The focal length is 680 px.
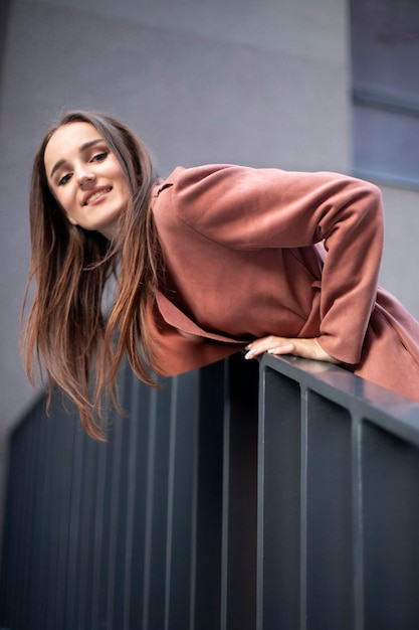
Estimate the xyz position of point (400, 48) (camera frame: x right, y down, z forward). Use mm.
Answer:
(1521, -2118, 5391)

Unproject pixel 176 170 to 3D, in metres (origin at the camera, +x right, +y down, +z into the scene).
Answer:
(-0.05, -0.23, 1.06)

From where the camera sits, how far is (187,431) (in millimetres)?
1287

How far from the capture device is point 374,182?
194 inches

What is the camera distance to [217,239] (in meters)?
0.98

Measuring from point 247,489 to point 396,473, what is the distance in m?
0.59

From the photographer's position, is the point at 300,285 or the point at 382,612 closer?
the point at 382,612

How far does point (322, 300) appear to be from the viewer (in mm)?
987

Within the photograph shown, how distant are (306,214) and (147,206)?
0.93 feet

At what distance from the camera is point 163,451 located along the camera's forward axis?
1429 mm

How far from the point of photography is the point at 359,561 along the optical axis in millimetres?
474

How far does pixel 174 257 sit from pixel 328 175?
0.26 metres

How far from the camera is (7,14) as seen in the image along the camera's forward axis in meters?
4.64

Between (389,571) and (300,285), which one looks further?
(300,285)

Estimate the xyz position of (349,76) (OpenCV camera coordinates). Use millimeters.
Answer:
(1102, -1876, 5340)

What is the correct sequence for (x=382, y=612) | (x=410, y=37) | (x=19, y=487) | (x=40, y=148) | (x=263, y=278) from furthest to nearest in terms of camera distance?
1. (x=410, y=37)
2. (x=19, y=487)
3. (x=40, y=148)
4. (x=263, y=278)
5. (x=382, y=612)

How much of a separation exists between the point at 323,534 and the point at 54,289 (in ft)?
2.83

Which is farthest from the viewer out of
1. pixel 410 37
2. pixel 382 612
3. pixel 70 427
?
pixel 410 37

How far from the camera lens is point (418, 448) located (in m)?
0.48

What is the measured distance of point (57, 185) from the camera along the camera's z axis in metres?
1.25

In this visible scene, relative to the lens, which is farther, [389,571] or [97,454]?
[97,454]

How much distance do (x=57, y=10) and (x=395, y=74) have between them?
2.60 meters

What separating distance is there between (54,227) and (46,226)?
0.05 feet
